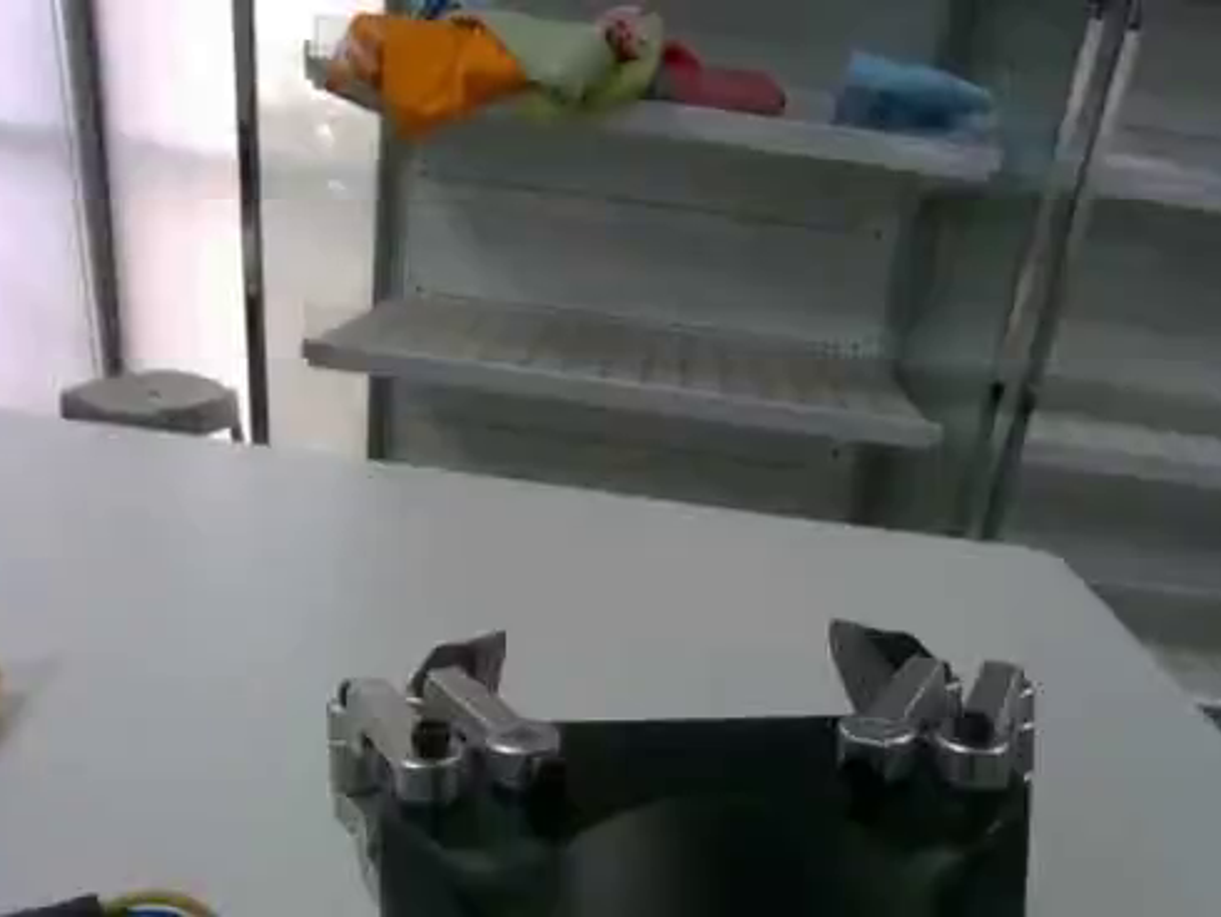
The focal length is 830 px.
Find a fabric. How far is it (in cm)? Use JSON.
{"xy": [437, 68], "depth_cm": 99.4}
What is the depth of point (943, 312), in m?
1.268
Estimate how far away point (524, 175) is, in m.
1.390
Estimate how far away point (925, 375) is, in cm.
131.7
